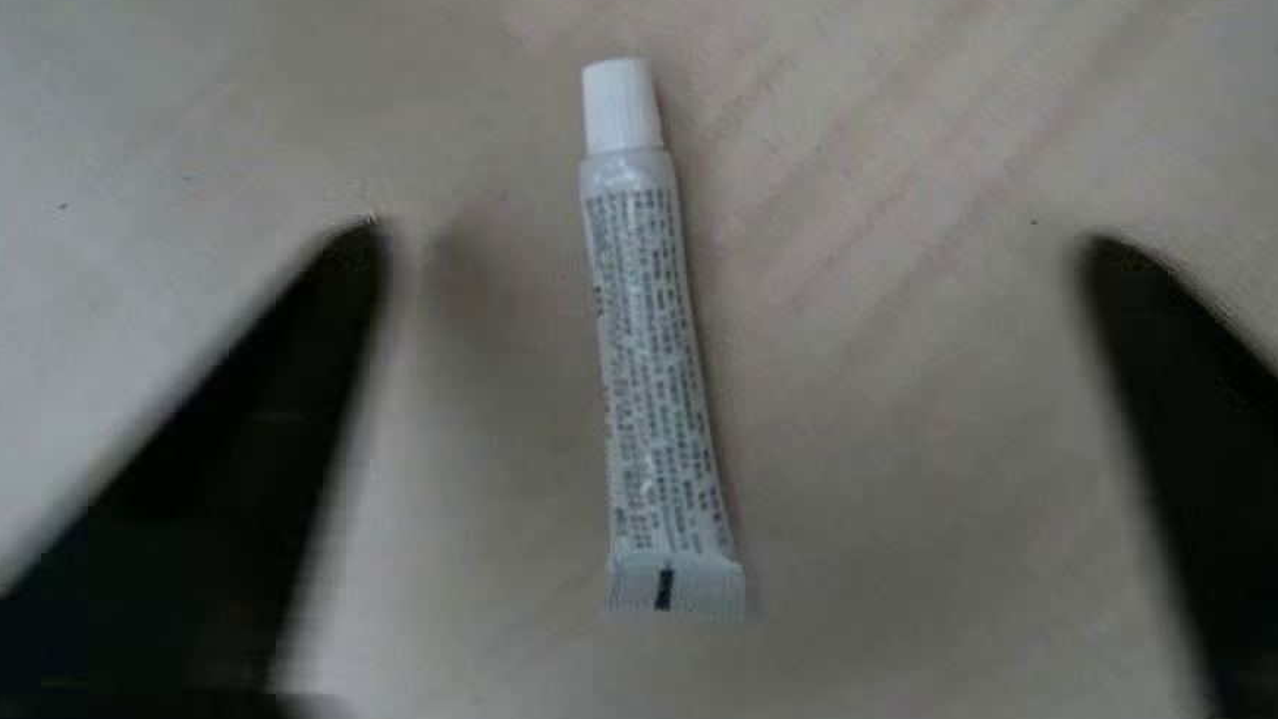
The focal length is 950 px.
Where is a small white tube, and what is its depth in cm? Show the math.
Position in the image: (674, 571)
Endpoints: (641, 60), (676, 612)
Span in the image = sqrt((676 - 641)**2 + (612 - 60)**2) = 553 px
Real span ~ 7.2 cm
Distance from the camera = focal length * real span / span in the image = 950 * 7.2 / 553 = 12.4 cm
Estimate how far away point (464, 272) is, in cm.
12.8
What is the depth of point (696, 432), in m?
0.122
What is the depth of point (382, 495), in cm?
12.9
